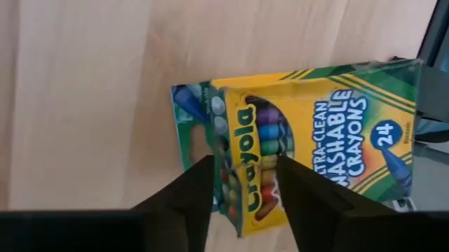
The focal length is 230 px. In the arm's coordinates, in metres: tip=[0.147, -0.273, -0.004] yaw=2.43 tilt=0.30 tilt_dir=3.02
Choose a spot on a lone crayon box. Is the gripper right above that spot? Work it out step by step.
Lone crayon box: pixel (316, 129)
Where the gripper would land: (247, 167)
Offset right in the picture ~ 0.027 m
Offset up in the picture ~ 0.019 m
Picture right, in the arm's axes = (cos(yaw), sin(yaw)) = (cos(2.43), sin(2.43)) = (-0.757, 0.653)
Picture up, in the arm's axes = (-sin(yaw), cos(yaw)) = (-0.653, -0.757)
Move = offset right * picture right + offset up * picture up = 0.027 * (-0.757, 0.653) + 0.019 * (-0.653, -0.757) = (-0.033, 0.003) m
Goal = tip + move = (0.147, -0.273) + (-0.033, 0.003) = (0.114, -0.270) m
Distance to move = sqrt((-0.033)**2 + 0.003**2) = 0.033 m
Lined up (within 0.02 m)? 0.033 >= 0.02, so no
